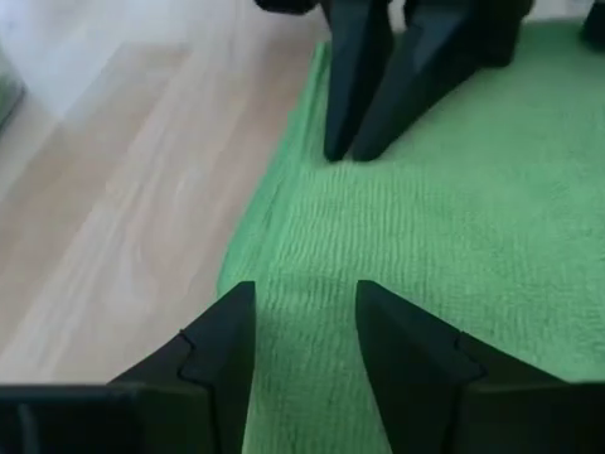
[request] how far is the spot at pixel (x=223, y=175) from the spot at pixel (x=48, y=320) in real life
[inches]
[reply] Approximately 3.4 in.
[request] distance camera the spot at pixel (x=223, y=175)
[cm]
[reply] The spot at pixel (x=223, y=175) sits about 17.0 cm away.
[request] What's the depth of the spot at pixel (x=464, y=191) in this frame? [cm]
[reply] About 14.9 cm.
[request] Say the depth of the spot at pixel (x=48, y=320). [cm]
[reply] 13.7 cm or so.
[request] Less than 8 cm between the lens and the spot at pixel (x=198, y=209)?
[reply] no
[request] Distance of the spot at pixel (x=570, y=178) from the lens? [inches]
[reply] It's 5.8 in away.
